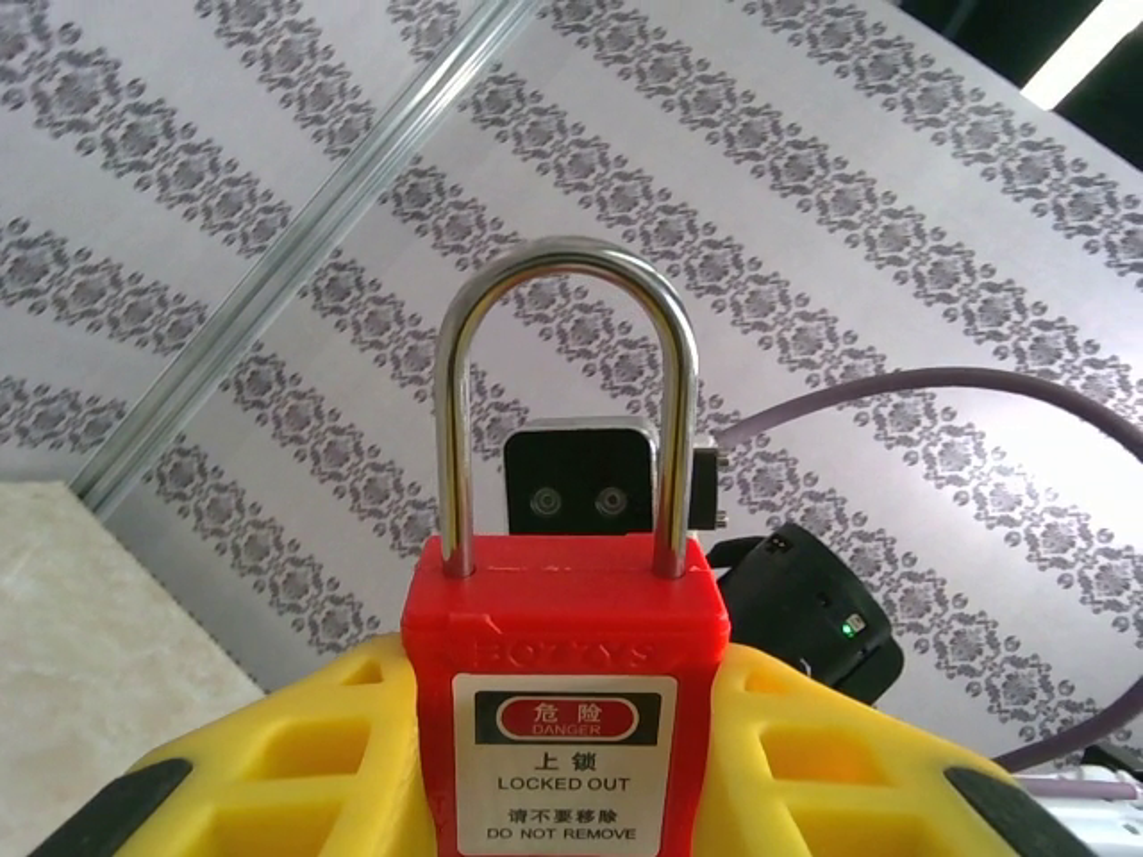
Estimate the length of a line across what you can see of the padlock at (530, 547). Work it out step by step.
Actual span: about 3.7 cm
Edges: (425, 547), (699, 547)
Span in the image = 699 - 425 = 274 px
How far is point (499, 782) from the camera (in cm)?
8.7
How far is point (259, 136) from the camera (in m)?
0.637
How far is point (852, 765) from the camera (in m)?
0.067
